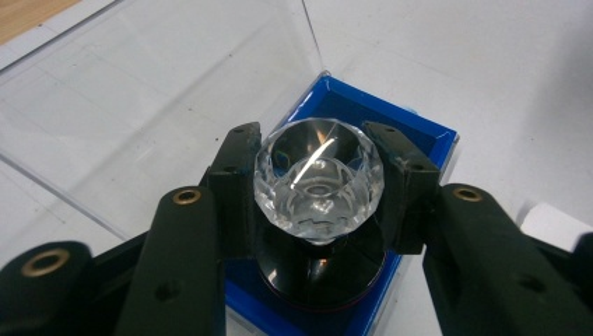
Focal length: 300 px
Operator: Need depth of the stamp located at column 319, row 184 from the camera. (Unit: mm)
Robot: ~85 millimetres
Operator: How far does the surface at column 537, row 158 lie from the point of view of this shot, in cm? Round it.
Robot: ~17 centimetres
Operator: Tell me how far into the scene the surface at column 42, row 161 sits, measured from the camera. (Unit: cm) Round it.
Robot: ~17 centimetres
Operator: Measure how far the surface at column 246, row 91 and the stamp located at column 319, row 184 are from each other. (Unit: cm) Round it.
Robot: ~13 centimetres
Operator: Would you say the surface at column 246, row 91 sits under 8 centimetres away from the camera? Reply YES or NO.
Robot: NO
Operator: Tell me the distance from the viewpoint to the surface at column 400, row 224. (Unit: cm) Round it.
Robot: ~8 centimetres
